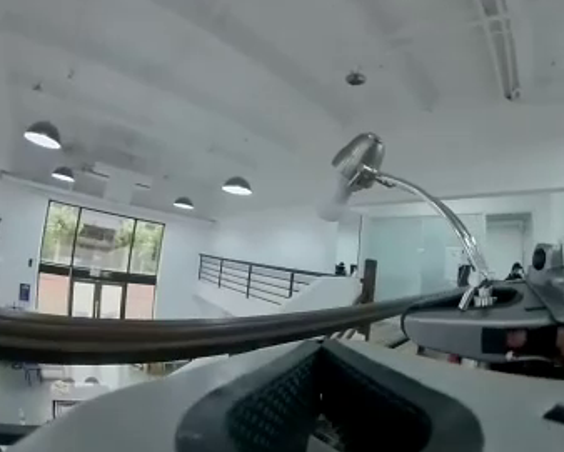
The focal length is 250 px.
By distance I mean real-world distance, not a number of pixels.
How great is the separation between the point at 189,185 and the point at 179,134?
2.44 m

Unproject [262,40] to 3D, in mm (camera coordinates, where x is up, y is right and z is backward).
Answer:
(2381, -302, -2816)

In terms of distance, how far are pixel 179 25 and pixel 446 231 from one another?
227.71 inches

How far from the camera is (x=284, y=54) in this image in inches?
117.80

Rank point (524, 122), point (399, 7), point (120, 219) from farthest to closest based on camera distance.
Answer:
point (120, 219), point (524, 122), point (399, 7)

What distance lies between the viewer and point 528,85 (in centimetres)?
200.3

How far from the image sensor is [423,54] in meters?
2.42

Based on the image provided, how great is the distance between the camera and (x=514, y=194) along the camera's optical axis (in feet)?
7.83

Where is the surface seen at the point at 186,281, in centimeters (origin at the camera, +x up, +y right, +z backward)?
(-176.3, -309.1, -789.1)

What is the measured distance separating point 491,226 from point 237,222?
655.5 centimetres

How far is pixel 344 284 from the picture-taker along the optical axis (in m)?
3.39

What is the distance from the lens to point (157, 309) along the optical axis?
753.8 centimetres

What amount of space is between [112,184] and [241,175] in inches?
129.94

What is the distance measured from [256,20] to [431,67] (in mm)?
2287

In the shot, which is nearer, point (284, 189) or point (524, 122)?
point (524, 122)

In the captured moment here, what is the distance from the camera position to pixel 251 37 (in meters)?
2.78

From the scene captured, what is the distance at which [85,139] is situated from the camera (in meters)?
5.44

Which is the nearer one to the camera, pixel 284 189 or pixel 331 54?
pixel 331 54

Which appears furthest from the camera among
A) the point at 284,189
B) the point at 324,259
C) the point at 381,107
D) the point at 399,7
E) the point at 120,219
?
the point at 120,219

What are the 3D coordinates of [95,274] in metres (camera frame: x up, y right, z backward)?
(-1.475, -5.669, -6.860)

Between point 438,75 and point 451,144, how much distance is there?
988mm

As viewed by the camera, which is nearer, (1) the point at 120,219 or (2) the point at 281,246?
(2) the point at 281,246

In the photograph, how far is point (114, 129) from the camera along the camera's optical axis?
5.02 metres
